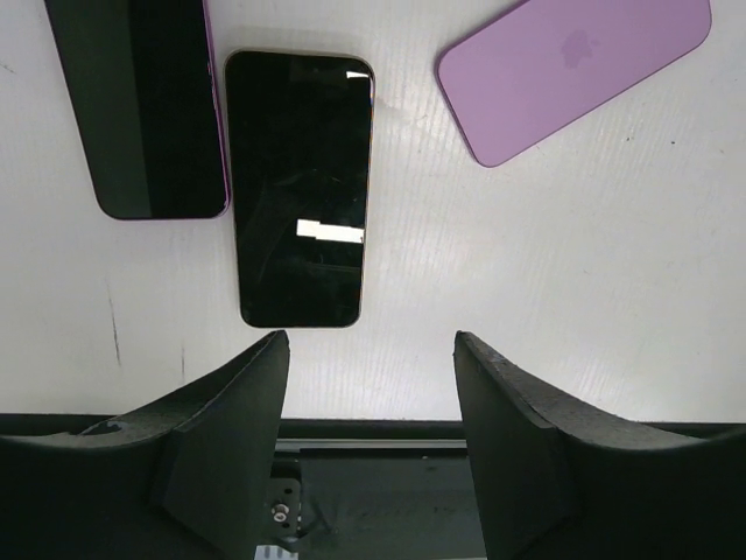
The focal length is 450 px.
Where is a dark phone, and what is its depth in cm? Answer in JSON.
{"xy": [135, 58], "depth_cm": 21.4}
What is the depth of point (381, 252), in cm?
28.6
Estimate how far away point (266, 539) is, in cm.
38.6
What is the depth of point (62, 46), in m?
0.21
